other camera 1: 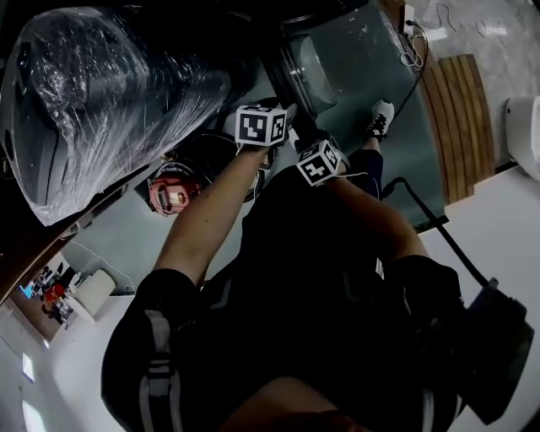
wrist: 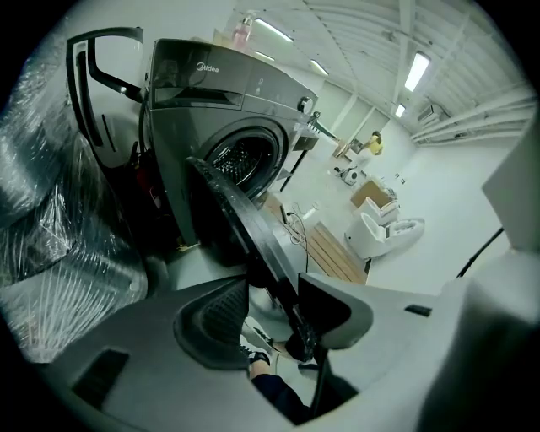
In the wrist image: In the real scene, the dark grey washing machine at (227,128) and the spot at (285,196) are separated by 146 cm, point to point.
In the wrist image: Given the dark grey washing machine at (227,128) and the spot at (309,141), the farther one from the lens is the spot at (309,141).
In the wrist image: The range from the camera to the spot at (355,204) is 251 cm.
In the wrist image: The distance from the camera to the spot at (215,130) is 27 cm.
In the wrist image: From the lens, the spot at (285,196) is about 171 cm away.
